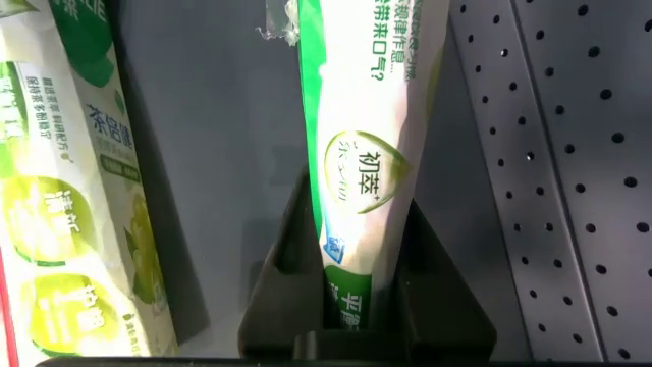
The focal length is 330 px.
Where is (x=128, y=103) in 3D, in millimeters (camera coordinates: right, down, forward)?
(-109, -44, 187)

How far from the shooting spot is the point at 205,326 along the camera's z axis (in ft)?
0.593

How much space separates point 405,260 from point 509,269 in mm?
211

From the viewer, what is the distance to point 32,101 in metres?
0.118

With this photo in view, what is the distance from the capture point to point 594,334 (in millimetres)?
202

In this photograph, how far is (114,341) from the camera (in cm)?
11.9

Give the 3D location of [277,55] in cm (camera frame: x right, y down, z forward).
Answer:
(-2.8, -7.9, 20.9)

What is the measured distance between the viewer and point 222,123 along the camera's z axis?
0.636 ft

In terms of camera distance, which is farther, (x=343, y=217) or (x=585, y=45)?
(x=585, y=45)

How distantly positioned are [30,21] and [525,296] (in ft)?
1.036

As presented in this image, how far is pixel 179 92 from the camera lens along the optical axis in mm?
189

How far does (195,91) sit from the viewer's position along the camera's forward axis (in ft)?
0.627

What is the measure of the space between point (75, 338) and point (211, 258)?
75mm

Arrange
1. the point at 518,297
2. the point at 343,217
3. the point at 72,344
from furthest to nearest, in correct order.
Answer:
1. the point at 518,297
2. the point at 72,344
3. the point at 343,217

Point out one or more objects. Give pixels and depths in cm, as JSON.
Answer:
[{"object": "green box", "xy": [83, 204], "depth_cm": 12.2}]

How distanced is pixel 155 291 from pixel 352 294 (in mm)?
119

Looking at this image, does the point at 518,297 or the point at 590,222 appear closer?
the point at 590,222

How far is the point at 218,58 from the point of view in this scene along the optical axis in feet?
0.646
